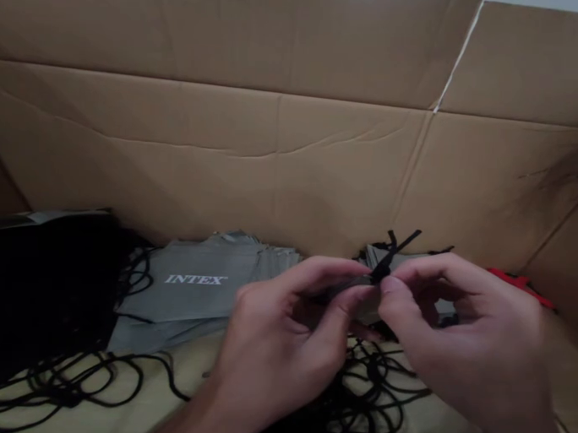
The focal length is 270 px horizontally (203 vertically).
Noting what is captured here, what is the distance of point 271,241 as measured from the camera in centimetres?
61.0

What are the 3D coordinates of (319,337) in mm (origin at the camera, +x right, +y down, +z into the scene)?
(18, 93, 154)

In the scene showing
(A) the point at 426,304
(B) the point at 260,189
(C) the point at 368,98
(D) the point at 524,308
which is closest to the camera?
(D) the point at 524,308

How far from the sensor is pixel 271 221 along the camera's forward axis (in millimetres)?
576

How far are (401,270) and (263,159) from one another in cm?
38.8

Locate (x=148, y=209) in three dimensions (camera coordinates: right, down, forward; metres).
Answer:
(-0.275, -0.020, 0.585)

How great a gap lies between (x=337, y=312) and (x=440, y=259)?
7.9cm

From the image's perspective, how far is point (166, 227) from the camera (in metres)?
0.610

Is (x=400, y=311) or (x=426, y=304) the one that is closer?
(x=400, y=311)

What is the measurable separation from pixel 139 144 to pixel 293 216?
314 mm

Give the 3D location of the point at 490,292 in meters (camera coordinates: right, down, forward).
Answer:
(0.108, 0.055, 0.129)

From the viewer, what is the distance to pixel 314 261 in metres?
0.170

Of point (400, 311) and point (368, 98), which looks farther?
point (368, 98)

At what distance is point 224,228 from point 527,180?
0.629m

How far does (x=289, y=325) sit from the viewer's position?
151mm

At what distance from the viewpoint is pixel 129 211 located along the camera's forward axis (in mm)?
594

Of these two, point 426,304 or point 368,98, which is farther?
point 368,98

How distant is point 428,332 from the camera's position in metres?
0.135

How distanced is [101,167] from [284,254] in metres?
0.389

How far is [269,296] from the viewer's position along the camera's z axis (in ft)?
0.490

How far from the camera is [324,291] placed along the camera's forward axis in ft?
0.631

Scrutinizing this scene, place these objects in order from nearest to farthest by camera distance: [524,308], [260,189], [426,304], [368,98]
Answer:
[524,308] → [426,304] → [368,98] → [260,189]

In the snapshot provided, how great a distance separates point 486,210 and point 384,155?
0.933 feet
